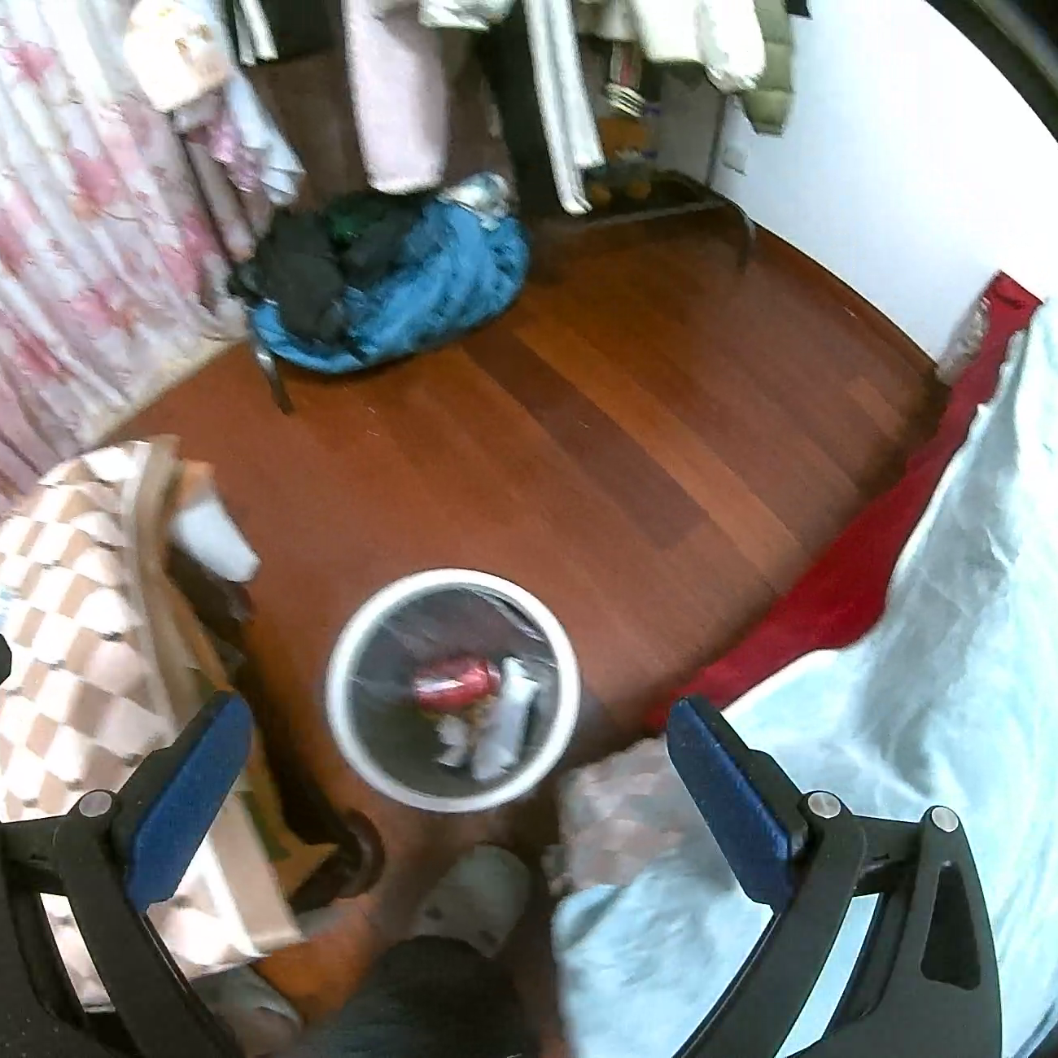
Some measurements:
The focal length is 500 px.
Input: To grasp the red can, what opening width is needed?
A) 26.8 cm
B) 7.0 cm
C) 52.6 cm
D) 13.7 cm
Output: B) 7.0 cm
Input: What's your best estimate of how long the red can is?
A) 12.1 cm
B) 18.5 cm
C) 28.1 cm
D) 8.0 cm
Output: A) 12.1 cm
